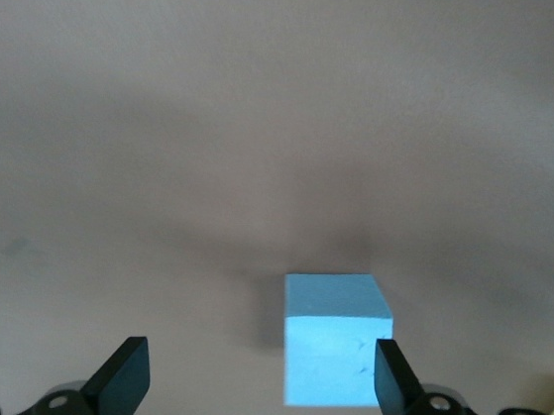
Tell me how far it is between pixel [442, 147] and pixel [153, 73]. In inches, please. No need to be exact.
7 inches.
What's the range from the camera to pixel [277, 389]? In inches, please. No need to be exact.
11 inches.
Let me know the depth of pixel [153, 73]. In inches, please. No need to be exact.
9 inches.
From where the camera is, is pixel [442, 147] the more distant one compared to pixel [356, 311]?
Yes.
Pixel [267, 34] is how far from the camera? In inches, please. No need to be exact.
9 inches.
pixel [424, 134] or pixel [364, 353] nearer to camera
Pixel [364, 353].
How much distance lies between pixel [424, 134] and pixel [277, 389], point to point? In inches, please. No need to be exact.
8 inches.
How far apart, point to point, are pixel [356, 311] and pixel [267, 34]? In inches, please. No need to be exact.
7 inches.
